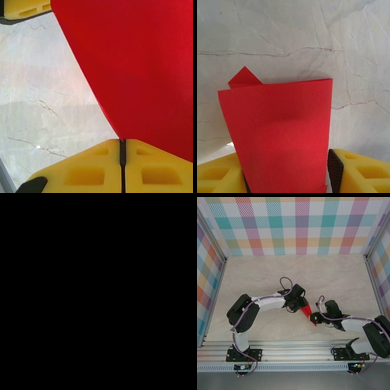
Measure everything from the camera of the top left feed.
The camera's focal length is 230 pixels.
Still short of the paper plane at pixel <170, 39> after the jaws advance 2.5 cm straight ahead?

Yep.

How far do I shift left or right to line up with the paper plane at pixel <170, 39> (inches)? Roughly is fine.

My estimate is 1 in right.

